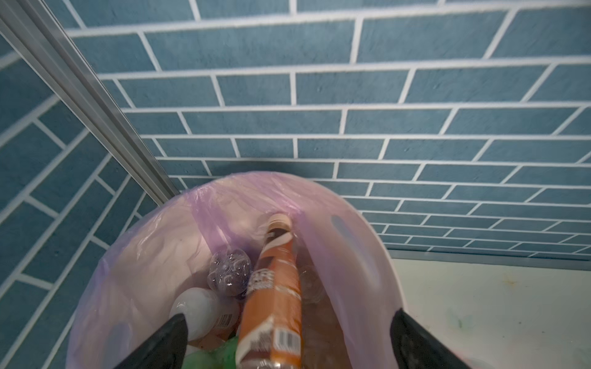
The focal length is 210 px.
<question>In a straight line, how far is the white bottle at (202,310) from the fingertips?
(A) 45 cm
(B) 22 cm
(C) 11 cm
(D) 89 cm</question>
<answer>(B) 22 cm</answer>
<question>Estimate the straight-line distance from the gripper tips to the bin at (368,255).
(A) 13 cm
(B) 25 cm</question>
<answer>(A) 13 cm</answer>
